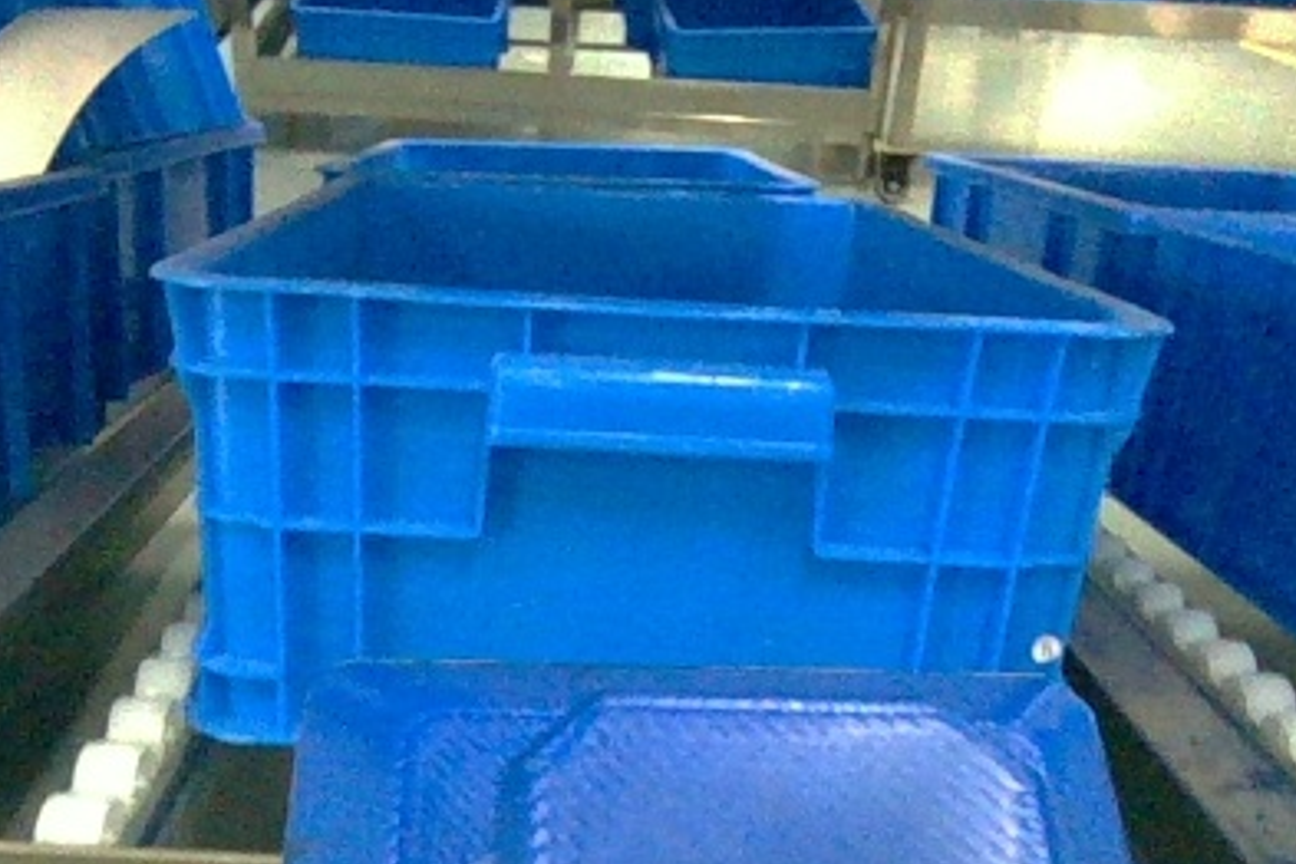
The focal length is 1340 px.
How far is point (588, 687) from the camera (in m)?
0.07
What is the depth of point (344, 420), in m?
0.41
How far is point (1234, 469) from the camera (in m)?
0.66
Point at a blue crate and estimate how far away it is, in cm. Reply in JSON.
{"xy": [535, 423], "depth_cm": 39.7}
